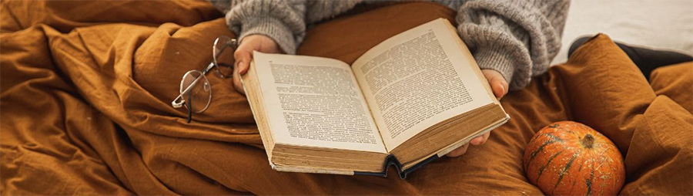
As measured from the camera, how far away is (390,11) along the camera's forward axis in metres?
1.14

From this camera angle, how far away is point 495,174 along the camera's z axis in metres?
0.88

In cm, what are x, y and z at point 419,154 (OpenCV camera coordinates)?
(11, 8, 81)

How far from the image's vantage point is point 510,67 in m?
1.02

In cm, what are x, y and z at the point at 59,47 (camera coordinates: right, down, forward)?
(-55, -10, 105)

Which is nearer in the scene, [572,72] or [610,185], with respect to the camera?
[610,185]

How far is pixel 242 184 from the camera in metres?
0.88

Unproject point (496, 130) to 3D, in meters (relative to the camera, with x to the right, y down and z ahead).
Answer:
(0.27, 0.06, 0.99)

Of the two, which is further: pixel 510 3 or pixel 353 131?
pixel 510 3

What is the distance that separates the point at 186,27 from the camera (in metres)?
1.11

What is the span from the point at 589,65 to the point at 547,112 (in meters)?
0.13

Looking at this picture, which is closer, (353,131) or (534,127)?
(353,131)

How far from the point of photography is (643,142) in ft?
2.82

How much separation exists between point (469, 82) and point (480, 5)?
0.86 ft

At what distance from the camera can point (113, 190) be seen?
922 millimetres

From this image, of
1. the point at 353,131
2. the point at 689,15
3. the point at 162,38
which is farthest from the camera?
the point at 689,15

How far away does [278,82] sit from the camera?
34.9 inches

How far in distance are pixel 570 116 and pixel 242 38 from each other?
0.67 meters

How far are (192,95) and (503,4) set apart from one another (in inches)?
23.2

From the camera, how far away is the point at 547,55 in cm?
110

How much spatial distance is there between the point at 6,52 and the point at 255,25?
1.51 feet

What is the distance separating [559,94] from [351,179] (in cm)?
52

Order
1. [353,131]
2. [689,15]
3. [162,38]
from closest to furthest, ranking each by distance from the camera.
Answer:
[353,131] → [162,38] → [689,15]
